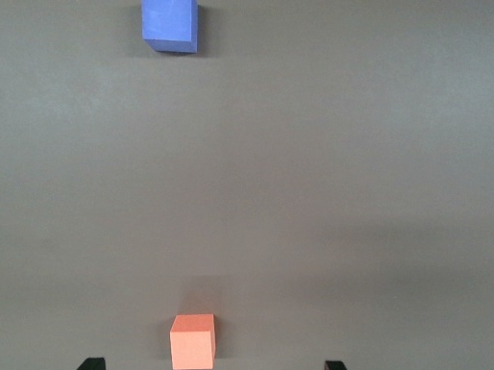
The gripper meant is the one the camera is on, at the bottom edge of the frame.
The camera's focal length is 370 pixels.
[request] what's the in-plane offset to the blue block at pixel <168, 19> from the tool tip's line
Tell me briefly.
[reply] 7 cm to the left and 28 cm up, roughly.
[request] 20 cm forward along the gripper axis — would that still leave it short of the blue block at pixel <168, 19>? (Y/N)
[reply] Y
